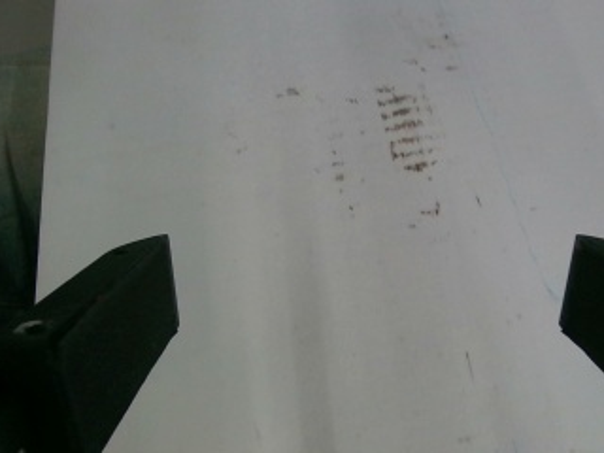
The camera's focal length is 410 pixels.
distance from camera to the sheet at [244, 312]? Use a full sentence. The range from the camera to the sheet at [244, 312] is 24.0 centimetres.
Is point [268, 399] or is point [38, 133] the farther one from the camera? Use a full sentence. Of point [268, 399] and point [38, 133], the more distant from the viewpoint is point [38, 133].
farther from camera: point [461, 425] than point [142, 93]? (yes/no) no
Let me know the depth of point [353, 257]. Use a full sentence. The depth at point [353, 257] is 25.4 centimetres.
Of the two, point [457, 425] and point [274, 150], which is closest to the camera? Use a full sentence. Between point [457, 425] and point [274, 150], the one that comes first in depth is point [457, 425].
